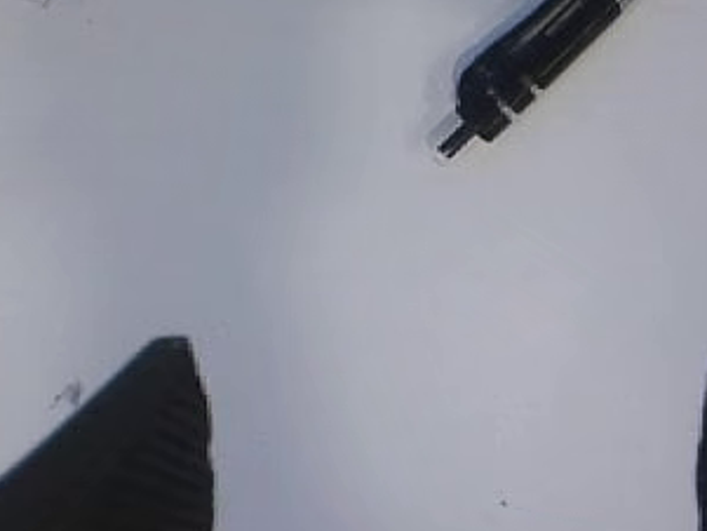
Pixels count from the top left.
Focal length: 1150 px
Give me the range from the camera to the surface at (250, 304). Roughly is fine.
11 inches
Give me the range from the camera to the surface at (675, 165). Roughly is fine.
10 inches
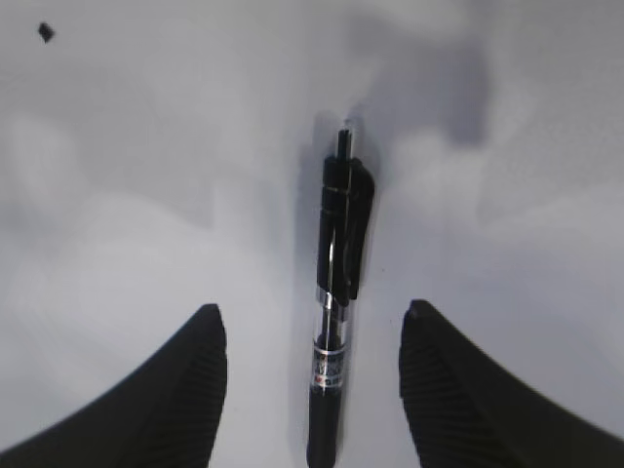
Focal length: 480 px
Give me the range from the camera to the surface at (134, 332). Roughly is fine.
7 inches
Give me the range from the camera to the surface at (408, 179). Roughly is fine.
6 inches
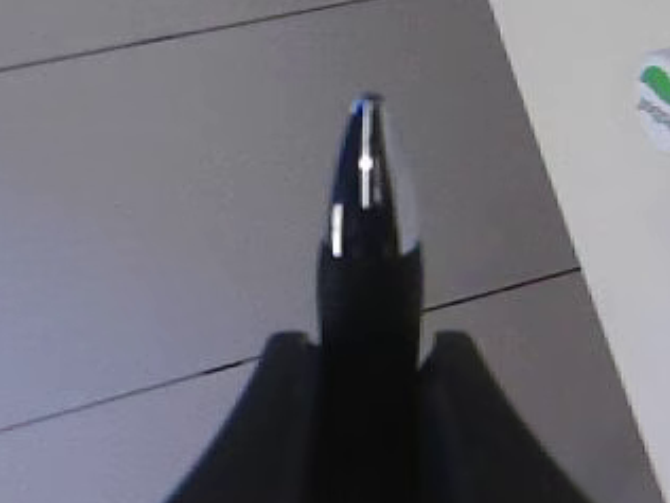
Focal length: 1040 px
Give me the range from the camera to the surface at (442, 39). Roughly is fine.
55 inches
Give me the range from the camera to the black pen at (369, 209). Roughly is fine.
4 inches
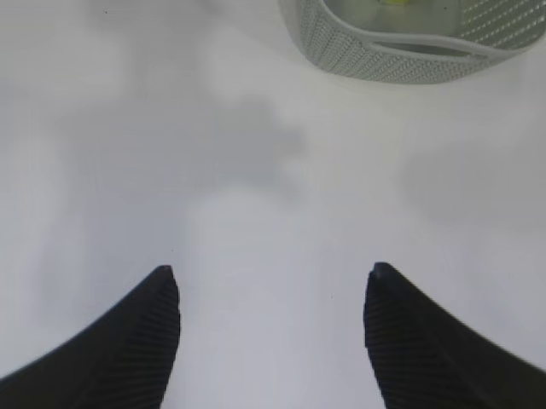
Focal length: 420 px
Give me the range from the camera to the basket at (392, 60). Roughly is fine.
10 inches
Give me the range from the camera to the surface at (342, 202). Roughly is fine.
12 inches
